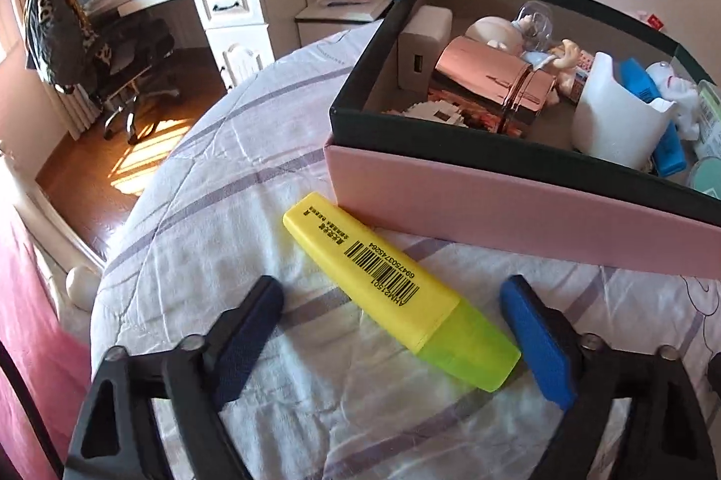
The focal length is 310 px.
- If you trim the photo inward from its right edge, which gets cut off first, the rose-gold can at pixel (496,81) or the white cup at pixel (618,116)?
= the white cup
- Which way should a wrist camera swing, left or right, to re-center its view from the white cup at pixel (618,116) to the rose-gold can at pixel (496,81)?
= left
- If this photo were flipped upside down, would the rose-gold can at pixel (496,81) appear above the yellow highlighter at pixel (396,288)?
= no
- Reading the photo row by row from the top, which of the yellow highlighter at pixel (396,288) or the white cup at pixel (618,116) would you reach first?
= the white cup
